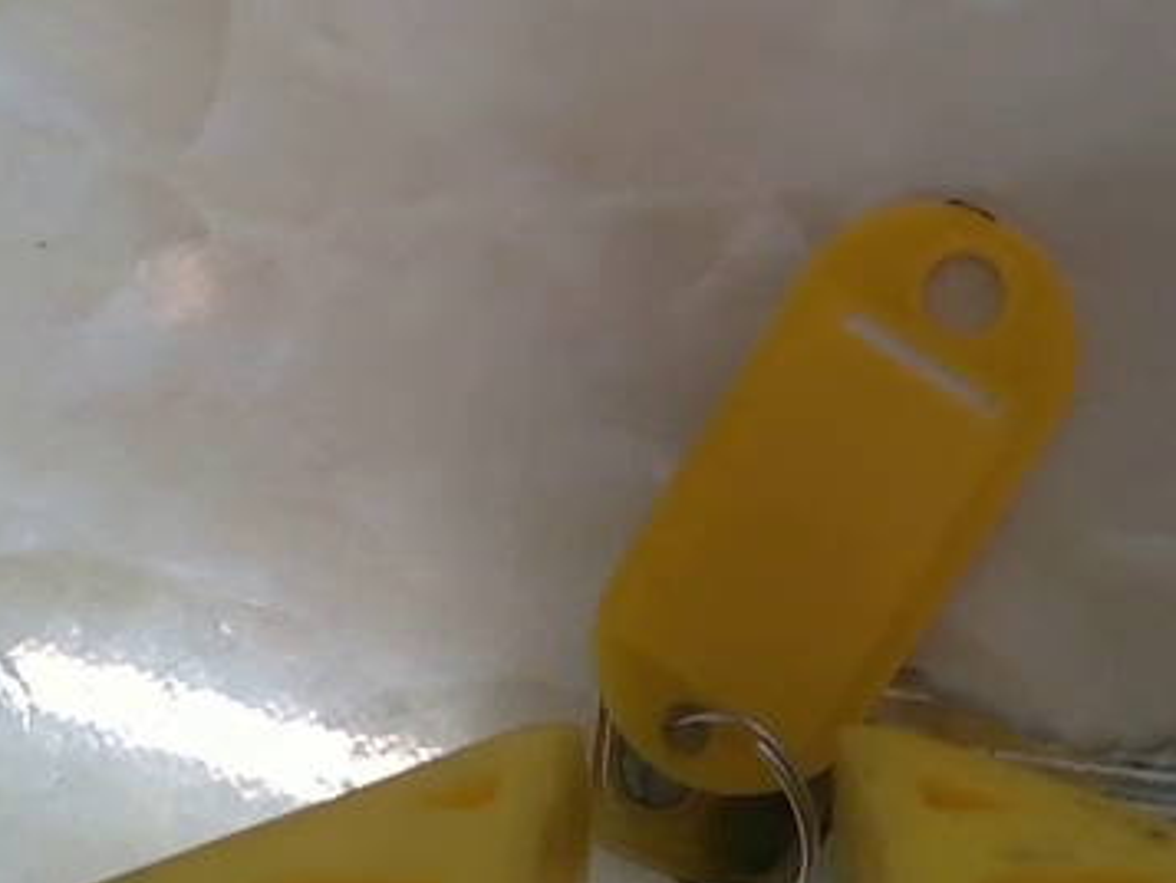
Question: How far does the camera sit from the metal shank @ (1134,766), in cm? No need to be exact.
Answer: Around 10 centimetres

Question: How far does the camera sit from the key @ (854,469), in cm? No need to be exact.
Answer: Around 10 centimetres

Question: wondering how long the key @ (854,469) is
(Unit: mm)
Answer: Around 57 millimetres

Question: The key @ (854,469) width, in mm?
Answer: Around 22 millimetres

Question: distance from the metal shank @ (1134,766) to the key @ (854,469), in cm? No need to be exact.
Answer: Around 3 centimetres

